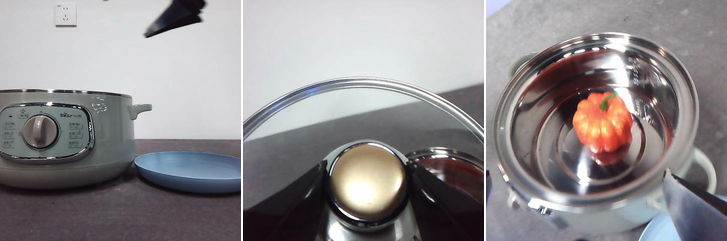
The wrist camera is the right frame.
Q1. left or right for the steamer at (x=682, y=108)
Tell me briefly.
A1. For the steamer at (x=682, y=108), it's right.

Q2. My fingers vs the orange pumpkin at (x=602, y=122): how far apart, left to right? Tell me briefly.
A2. 31 millimetres to the right or so.

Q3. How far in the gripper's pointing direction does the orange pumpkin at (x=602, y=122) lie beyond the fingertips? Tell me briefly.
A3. Around 175 millimetres forward.

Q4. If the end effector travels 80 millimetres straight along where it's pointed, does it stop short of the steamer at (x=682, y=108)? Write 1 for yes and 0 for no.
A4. 1

